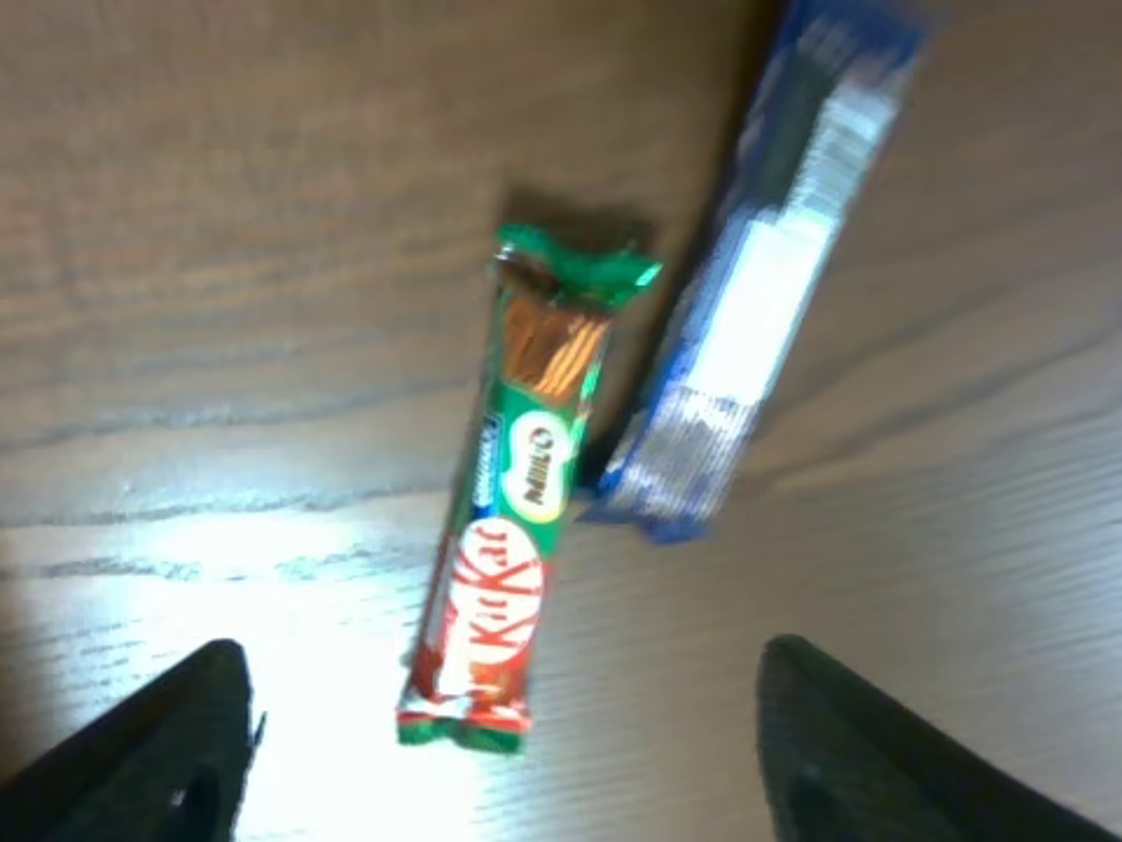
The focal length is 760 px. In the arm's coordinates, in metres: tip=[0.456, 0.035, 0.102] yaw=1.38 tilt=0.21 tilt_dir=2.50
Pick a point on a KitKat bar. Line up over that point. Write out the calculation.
KitKat bar: at (515, 527)
Going straight down, the gripper lands at: (459, 450)
Gap right in the image ≈ 0.013 m
Gap up in the image ≈ -0.015 m
Image right, in the arm's axes = (cos(yaw), sin(yaw)) = (cos(1.38), sin(1.38)) = (0.190, 0.982)
Image up, in the arm's axes = (-sin(yaw), cos(yaw)) = (-0.982, 0.190)
Move = gap right × image right + gap up × image up = 0.013 × (0.190, 0.982) + (-0.015) × (-0.982, 0.190) = (0.017, 0.010) m
Goal = tip + move = (0.456, 0.035) + (0.017, 0.010) = (0.473, 0.045) m
Distance to move = √(0.017² + 0.010²) = 0.01972 m
Lined up already (within 0.02 m)? 0.01972 < 0.02, so yes
